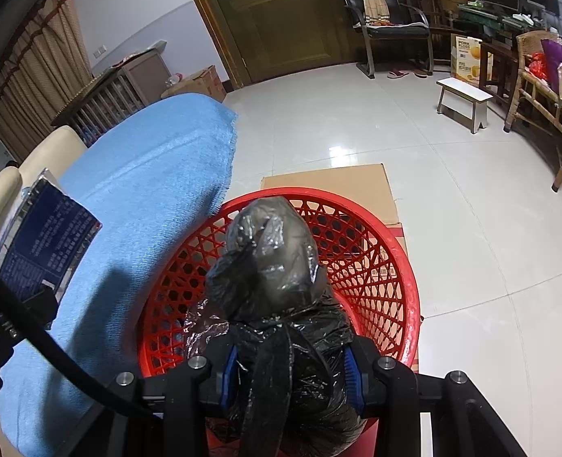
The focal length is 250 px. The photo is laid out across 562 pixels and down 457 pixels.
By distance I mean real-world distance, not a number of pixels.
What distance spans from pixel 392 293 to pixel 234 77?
2594 mm

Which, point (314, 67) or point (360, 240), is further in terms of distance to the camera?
point (314, 67)

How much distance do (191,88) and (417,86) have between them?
180.4 cm

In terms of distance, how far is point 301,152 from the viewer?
125.5 cm

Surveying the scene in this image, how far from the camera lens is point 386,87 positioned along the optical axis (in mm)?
1511

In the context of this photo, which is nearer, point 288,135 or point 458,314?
point 458,314

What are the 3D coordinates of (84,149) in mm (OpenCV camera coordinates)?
(-908, -389, 854)

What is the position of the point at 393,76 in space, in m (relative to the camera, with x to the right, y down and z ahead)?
(0.895, -1.260, 1.611)

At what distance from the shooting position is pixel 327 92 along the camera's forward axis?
1668mm

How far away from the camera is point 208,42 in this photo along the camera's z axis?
1840mm

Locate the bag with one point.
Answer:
(279, 288)

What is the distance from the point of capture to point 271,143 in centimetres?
139.1

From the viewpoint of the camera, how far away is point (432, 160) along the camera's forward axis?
967 millimetres

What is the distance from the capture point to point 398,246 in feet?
0.564

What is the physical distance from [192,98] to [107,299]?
0.421 m

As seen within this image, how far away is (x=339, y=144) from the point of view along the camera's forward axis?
3.968 ft

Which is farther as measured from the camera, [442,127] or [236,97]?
[236,97]

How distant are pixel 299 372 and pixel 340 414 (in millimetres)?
25
